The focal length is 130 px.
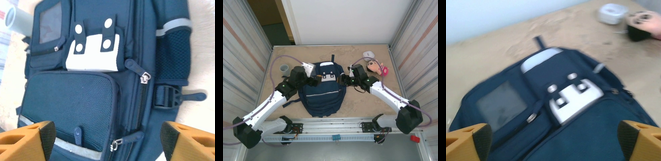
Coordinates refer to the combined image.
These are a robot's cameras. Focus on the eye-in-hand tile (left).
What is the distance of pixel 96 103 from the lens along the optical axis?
171mm

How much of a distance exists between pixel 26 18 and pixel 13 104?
31.0 centimetres

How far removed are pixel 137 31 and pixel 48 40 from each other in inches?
7.50

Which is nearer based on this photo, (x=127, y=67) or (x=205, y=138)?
(x=205, y=138)

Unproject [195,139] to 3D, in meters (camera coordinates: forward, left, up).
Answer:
(0.071, -0.048, -0.033)

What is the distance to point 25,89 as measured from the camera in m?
0.285

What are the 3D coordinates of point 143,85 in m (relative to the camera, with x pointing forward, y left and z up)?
(0.163, -0.044, -0.007)

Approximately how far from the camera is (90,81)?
0.184 meters

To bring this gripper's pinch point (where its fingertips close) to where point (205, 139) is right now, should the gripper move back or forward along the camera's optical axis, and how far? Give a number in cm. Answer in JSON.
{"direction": "back", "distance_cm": 2.3}

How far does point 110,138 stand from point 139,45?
0.122 metres

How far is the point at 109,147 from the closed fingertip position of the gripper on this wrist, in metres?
0.072

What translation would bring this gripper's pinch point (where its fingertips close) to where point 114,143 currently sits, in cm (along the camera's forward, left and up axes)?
(5.8, -0.6, -3.8)

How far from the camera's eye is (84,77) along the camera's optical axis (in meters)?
0.191

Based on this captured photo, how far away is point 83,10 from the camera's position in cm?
22.7

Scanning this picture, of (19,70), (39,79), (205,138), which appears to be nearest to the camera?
(205,138)

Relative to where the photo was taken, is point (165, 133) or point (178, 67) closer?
point (165, 133)

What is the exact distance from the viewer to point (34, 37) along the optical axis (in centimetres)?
29.7

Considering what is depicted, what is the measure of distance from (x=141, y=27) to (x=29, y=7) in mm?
537

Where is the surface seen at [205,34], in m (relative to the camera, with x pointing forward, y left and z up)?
(0.195, -0.147, 0.069)

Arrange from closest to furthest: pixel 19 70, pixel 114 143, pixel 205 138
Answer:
pixel 205 138 < pixel 114 143 < pixel 19 70

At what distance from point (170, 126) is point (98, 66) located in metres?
0.129

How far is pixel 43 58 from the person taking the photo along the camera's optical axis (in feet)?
0.888

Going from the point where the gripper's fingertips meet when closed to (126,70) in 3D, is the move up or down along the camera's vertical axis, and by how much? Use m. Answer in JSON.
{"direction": "up", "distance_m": 0.048}

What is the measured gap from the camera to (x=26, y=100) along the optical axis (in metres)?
0.274

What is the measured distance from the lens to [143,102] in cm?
16.3

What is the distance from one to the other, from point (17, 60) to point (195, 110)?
1.935ft

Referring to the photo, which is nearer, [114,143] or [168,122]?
[168,122]
